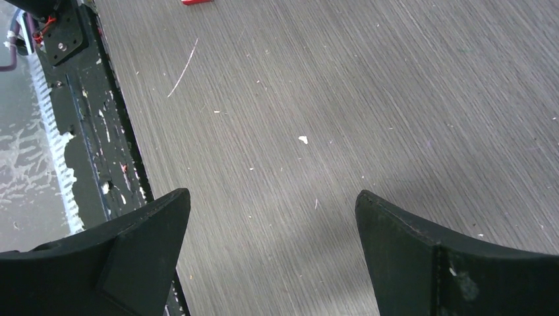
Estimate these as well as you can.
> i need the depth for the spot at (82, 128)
38.3 centimetres
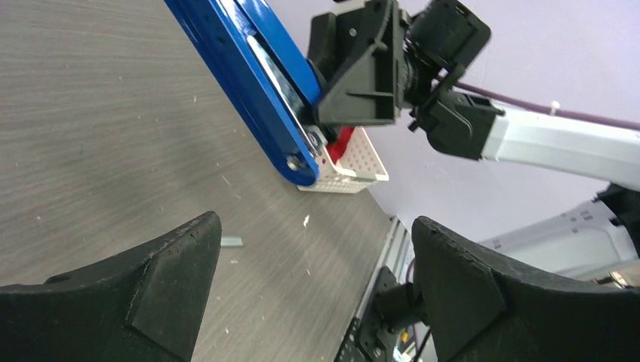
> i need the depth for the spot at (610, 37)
55.0 centimetres
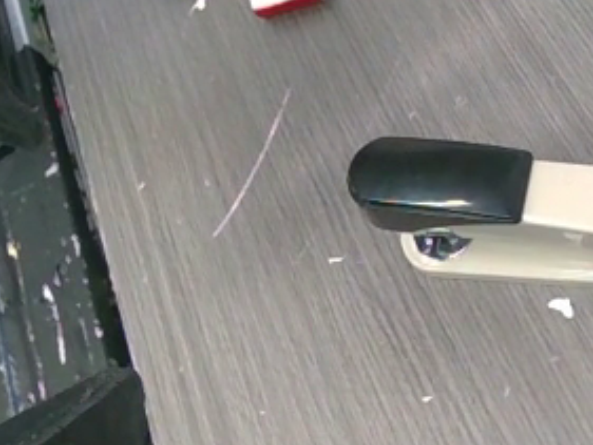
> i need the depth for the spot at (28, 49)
58.1 centimetres
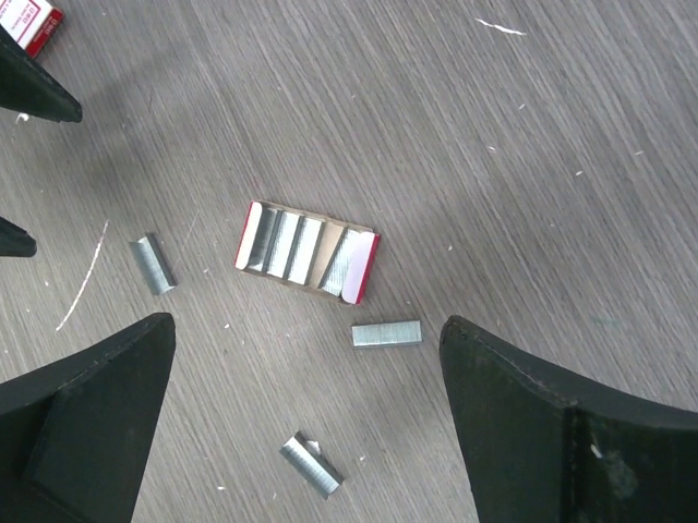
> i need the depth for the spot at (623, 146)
23.5 centimetres
